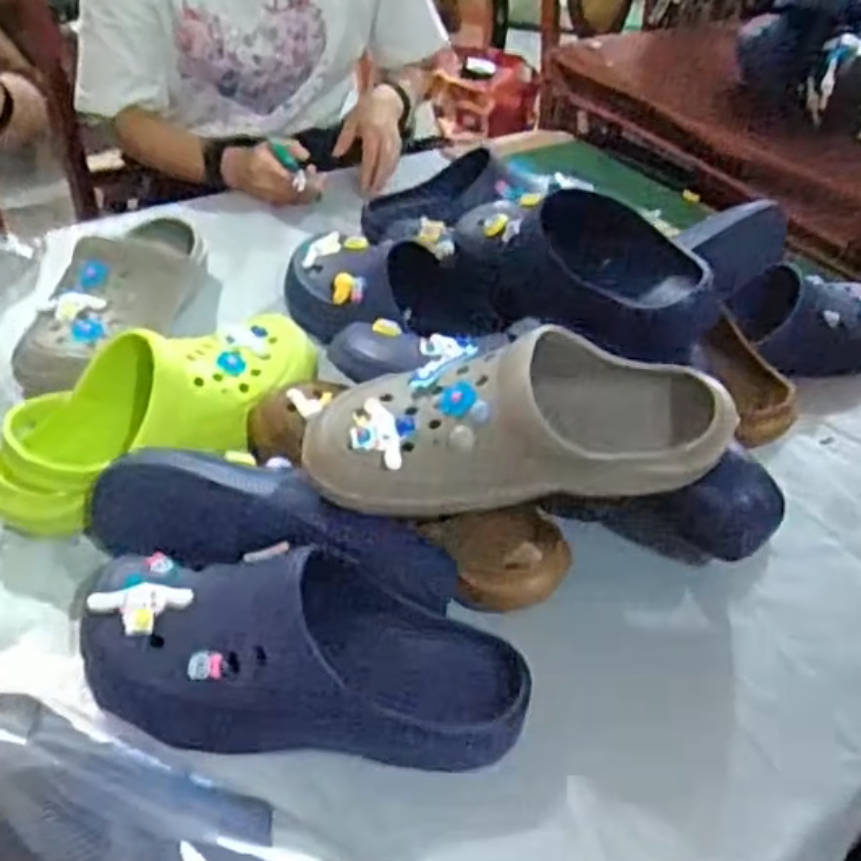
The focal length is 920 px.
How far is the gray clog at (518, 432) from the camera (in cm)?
62.6
